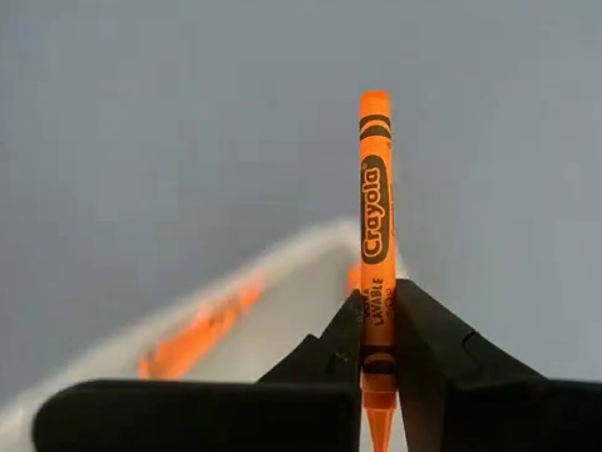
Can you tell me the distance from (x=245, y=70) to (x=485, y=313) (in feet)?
0.680

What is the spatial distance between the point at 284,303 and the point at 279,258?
0.027m

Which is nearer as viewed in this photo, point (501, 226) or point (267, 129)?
point (267, 129)

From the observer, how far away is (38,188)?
21.3 centimetres

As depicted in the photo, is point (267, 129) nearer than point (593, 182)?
Yes

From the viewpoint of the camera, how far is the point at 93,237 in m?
0.220

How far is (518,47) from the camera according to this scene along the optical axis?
0.229m

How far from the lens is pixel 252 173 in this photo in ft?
0.734

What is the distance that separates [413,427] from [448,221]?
0.189 m

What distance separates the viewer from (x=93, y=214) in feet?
0.715

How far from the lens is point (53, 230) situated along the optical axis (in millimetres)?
217

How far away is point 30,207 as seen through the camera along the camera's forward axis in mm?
214

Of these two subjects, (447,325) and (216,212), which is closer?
(447,325)

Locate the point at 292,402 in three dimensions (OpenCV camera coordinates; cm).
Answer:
(-0.1, 1.5, 3.5)

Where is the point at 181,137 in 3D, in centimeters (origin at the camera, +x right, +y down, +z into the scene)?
(-6.2, -4.6, 21.6)

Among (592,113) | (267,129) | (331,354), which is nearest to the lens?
(331,354)

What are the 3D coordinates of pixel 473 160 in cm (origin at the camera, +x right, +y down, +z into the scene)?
(10.3, -3.9, 23.7)

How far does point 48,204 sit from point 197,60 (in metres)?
0.106

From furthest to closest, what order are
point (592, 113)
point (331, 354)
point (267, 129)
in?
1. point (592, 113)
2. point (267, 129)
3. point (331, 354)

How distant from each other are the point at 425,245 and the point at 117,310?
0.593 feet

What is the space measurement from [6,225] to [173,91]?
0.359ft

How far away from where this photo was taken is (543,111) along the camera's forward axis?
23.7 centimetres

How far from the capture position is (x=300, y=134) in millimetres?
223
